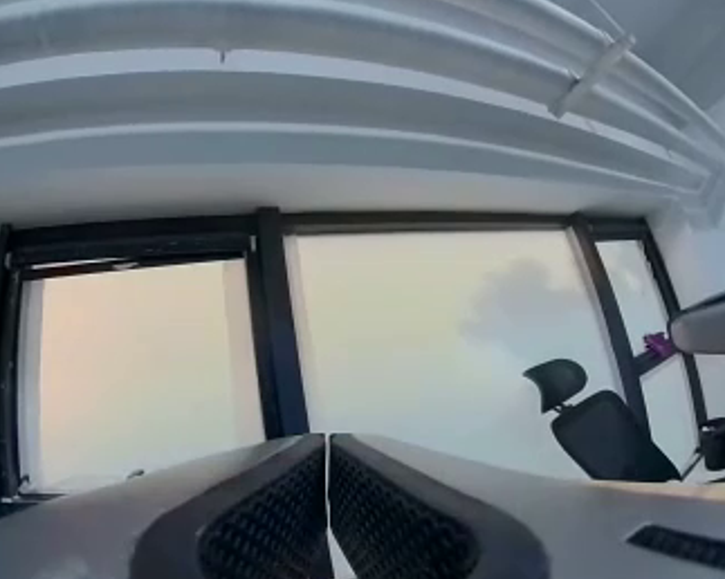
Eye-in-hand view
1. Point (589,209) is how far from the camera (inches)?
About 67 in
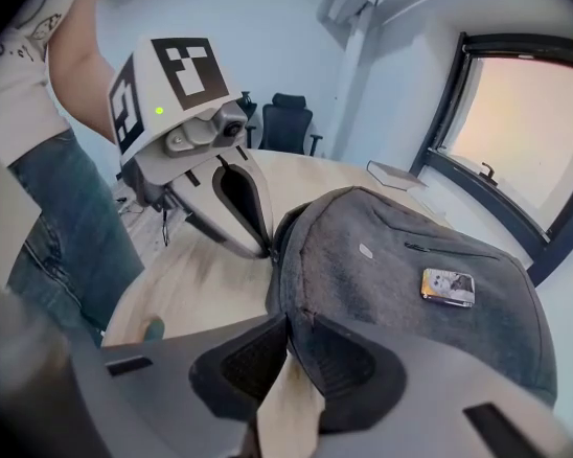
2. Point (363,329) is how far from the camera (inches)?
About 3 in
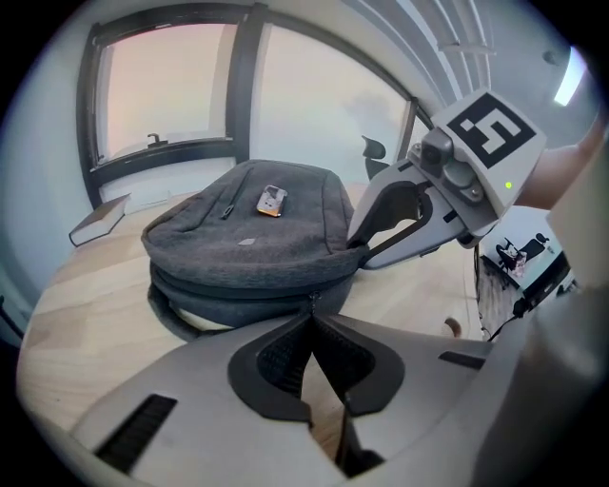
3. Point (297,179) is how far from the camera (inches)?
About 12 in
